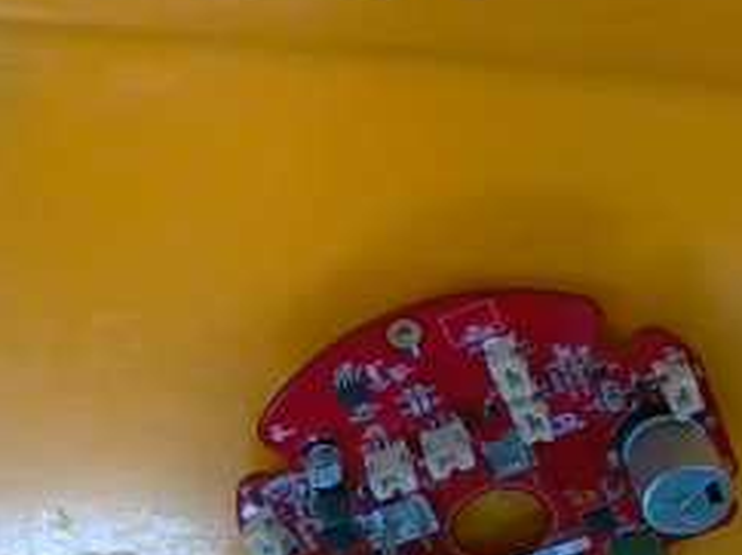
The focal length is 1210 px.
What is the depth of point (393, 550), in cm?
23.0
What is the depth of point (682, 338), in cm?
22.6
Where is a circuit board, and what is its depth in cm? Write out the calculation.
Pixel: (397, 436)
Opposite edges: (243, 535), (719, 416)
Apparent size = sqrt((719 - 243)^2 + (535 - 416)^2) = 491 px
Real size: about 9.1 cm
Depth = focal length * real size / apparent size = 1210 * 9.1 / 491 = 22.4 cm
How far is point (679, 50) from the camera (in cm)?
14.4
